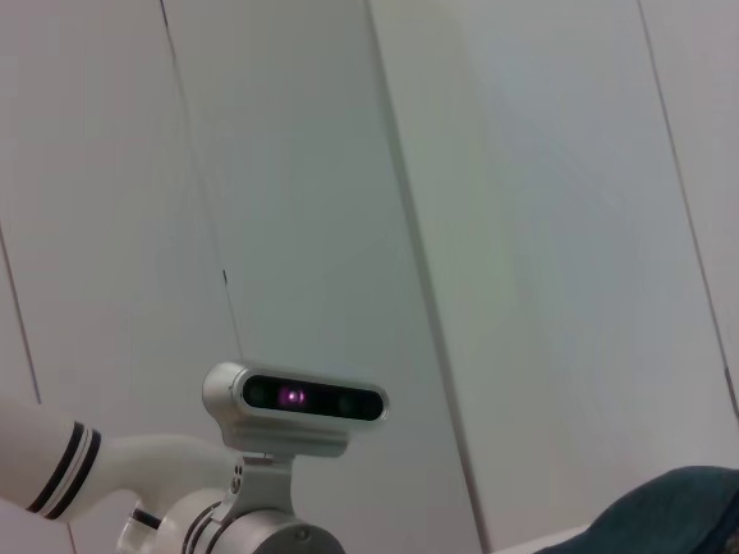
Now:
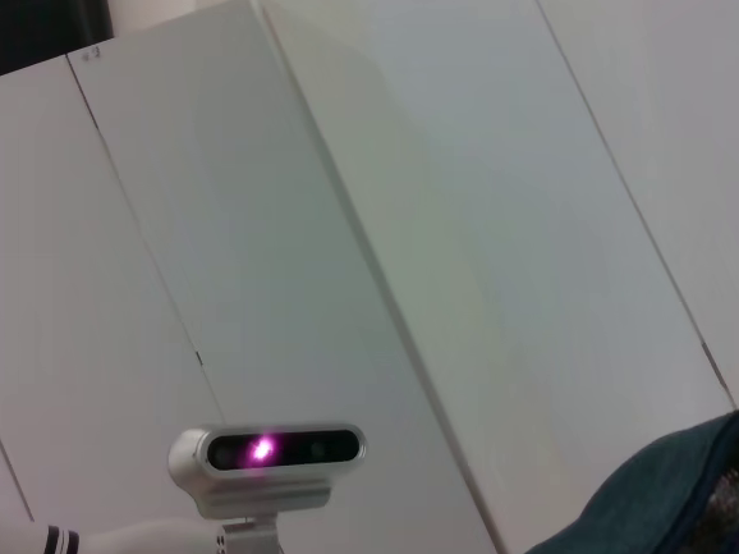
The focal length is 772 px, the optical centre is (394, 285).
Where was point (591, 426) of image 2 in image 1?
[597, 426]
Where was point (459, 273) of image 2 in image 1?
[495, 253]
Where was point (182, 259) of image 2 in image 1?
[225, 189]
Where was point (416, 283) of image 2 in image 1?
[449, 254]
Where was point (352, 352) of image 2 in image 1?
[374, 309]
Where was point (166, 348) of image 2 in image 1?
[197, 273]
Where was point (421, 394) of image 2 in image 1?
[434, 362]
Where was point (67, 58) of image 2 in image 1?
out of view
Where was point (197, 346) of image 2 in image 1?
[226, 276]
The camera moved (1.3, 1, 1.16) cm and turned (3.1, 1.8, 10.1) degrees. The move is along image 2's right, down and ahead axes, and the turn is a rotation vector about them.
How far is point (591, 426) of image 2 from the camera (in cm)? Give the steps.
Same point in image 1: (597, 426)
Lens distortion: small
Corrected for the turn = (597, 426) rotated by (-3.1, -1.8, -10.1) degrees = (599, 432)
Parallax in x = 599 - 591 = 8 px, too small to triangulate
Estimated depth ≈ 93.0 cm
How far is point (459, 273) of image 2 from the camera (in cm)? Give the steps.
Same point in image 1: (495, 253)
Lens distortion: small
Corrected for the turn = (495, 253) rotated by (-3.1, -1.8, -10.1) degrees = (467, 280)
Parallax in x = 467 - 459 = 8 px, too small to triangulate
Estimated depth ≈ 111.3 cm
